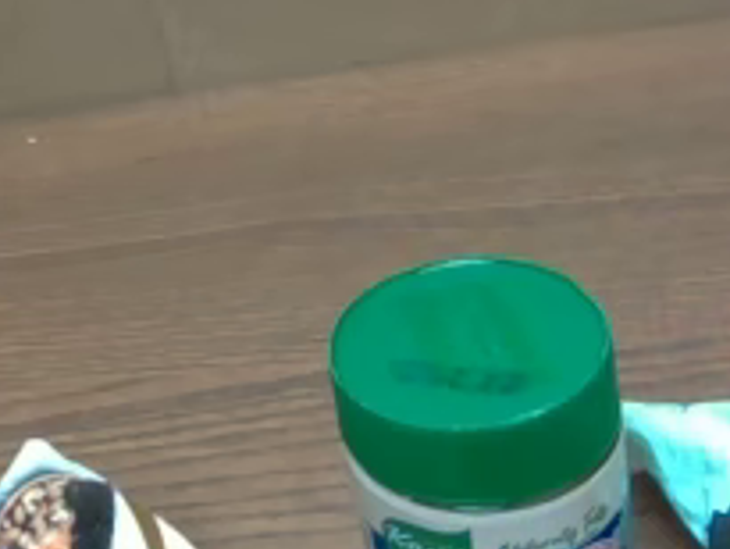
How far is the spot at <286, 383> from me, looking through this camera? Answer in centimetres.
Approximately 41.7 cm.
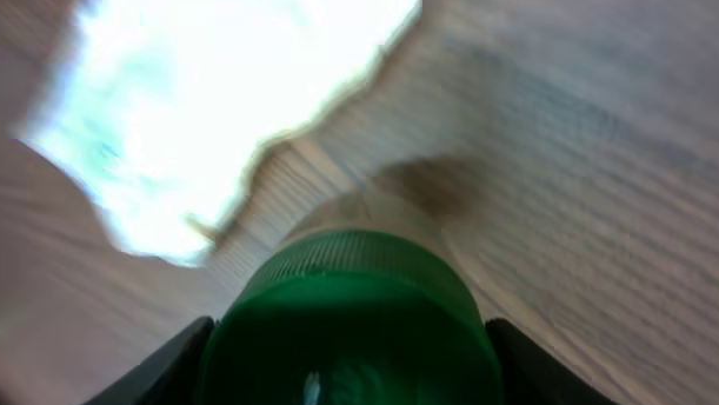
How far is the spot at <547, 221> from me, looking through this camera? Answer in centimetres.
Approximately 19.1 cm.
